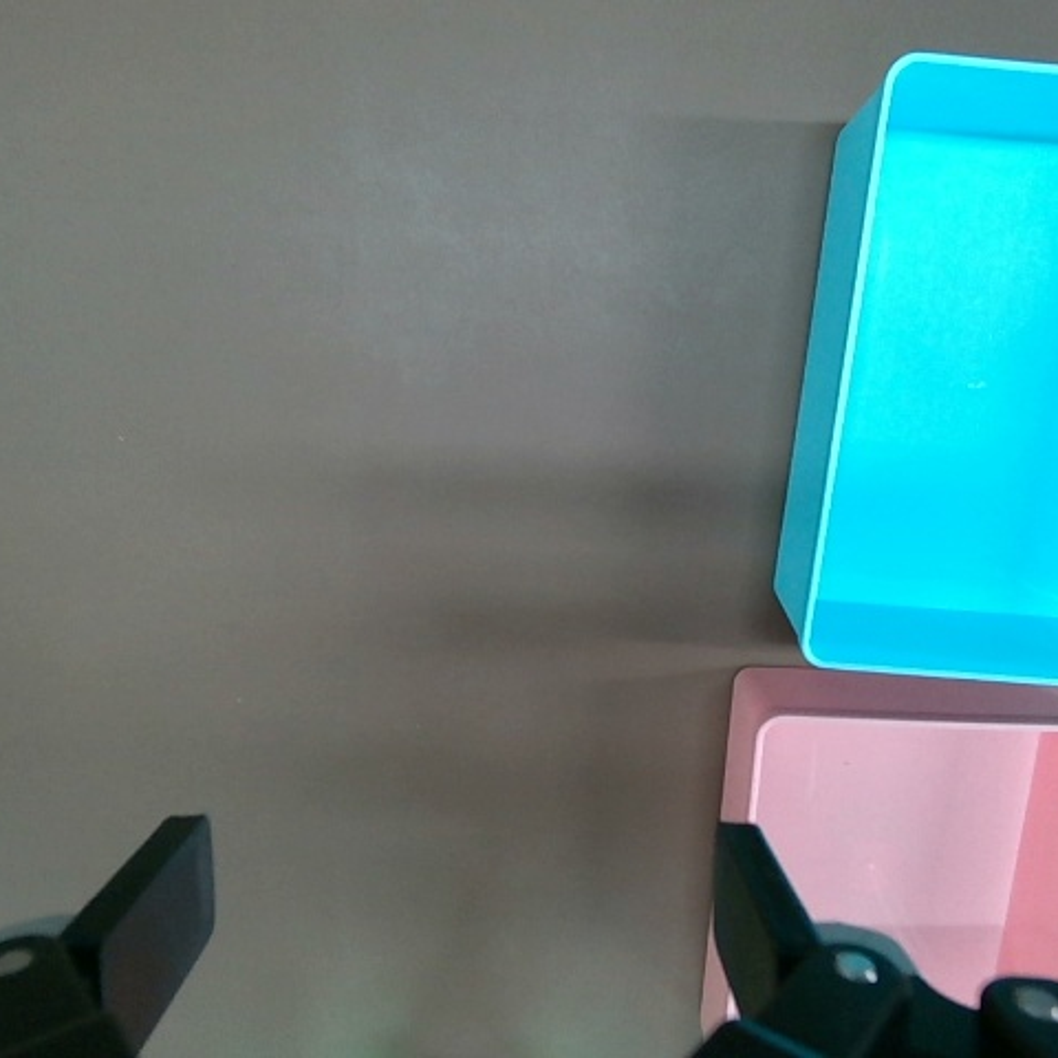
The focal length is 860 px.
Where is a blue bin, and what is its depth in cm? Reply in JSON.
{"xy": [823, 441], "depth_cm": 47.9}
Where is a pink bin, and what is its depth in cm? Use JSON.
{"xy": [922, 862], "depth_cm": 62.2}
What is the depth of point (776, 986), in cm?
11.3
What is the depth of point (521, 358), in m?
0.547
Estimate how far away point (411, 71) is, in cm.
50.9
